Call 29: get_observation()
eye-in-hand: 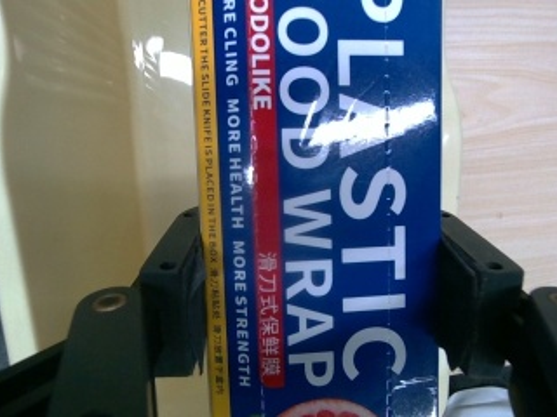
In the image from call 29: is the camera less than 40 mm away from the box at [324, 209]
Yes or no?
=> No
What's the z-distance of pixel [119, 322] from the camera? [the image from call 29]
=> 62 mm
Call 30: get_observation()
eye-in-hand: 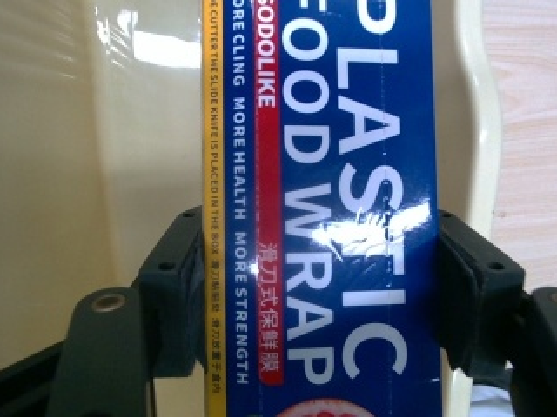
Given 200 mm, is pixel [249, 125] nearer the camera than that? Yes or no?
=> Yes
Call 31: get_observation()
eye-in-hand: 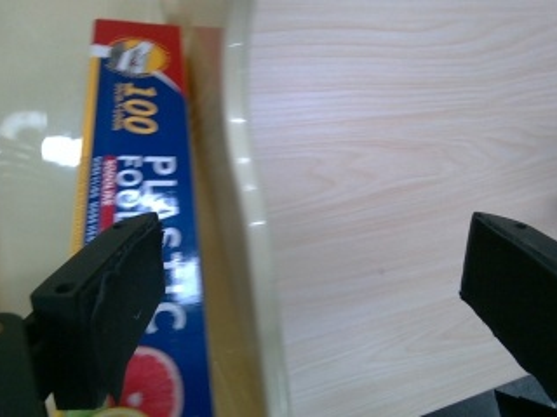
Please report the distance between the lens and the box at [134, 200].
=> 166 mm
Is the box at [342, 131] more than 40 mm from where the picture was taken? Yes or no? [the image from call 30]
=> Yes
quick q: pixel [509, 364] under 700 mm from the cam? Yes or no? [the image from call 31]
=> Yes
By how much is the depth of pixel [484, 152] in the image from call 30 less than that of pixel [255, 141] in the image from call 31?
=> 192 mm
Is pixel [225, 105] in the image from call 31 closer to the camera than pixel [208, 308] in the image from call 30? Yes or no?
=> No
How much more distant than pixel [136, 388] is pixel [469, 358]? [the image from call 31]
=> 245 mm
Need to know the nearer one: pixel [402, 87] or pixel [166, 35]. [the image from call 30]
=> Pixel [402, 87]
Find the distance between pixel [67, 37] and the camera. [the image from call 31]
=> 260 mm
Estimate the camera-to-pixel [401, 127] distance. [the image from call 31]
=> 346 mm
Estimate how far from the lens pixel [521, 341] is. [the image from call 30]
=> 68 mm
